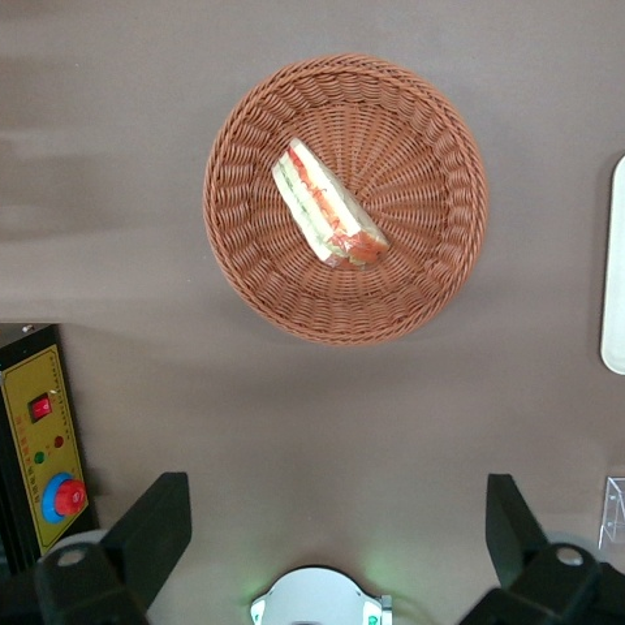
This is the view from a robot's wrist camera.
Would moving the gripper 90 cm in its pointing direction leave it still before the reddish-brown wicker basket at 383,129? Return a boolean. False
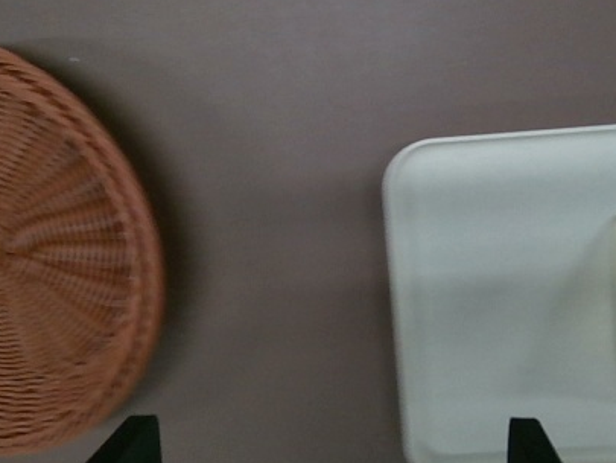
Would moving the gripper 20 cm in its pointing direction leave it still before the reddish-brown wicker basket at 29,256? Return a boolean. True
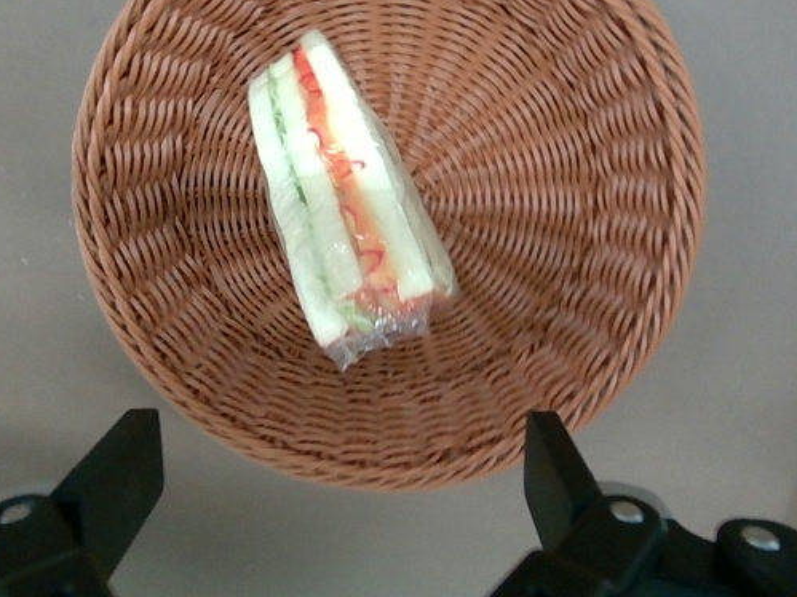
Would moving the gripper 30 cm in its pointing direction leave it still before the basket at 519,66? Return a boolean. False
